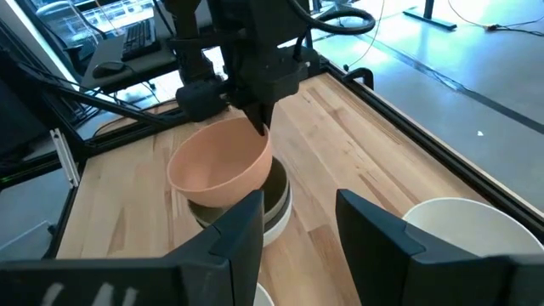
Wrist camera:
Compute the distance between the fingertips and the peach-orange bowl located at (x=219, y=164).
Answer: About 34.4 centimeters
